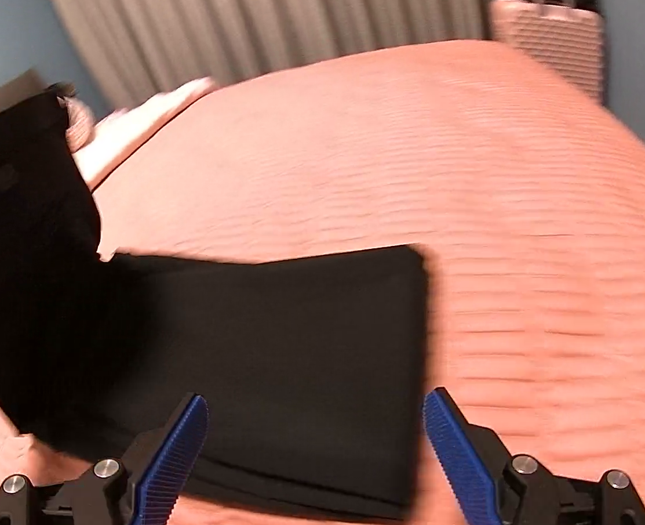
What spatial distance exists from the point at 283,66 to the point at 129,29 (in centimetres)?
92.7

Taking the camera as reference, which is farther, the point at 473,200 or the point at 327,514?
the point at 473,200

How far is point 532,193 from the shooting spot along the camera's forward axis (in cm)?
33.3

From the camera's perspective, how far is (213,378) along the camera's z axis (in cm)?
24.5

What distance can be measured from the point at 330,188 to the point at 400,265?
0.565ft

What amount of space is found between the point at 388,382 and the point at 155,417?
0.17m

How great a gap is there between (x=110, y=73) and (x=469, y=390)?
230.1 centimetres

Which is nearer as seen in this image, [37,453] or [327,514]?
[327,514]

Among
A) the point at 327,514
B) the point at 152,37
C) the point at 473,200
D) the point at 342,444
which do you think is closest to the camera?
the point at 327,514

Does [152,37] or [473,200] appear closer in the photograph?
[473,200]

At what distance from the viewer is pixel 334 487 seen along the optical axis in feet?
0.57

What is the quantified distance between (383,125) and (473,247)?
12.82 inches

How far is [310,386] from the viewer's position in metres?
0.23

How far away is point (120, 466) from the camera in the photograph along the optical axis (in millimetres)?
63

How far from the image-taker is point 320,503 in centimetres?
16.7

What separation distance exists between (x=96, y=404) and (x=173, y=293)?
0.427ft

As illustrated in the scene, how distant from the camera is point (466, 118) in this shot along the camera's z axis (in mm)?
508

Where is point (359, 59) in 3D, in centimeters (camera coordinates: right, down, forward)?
(12.6, -68.4, 104.1)

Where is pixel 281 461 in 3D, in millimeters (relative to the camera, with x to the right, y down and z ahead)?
(-24, 121, 190)

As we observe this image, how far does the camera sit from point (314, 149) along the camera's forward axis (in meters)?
0.53

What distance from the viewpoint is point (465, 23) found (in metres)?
1.24

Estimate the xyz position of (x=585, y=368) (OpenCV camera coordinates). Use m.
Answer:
(0.182, 0.066, 0.184)

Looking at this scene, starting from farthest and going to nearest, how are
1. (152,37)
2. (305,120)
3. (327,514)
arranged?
(152,37) > (305,120) > (327,514)
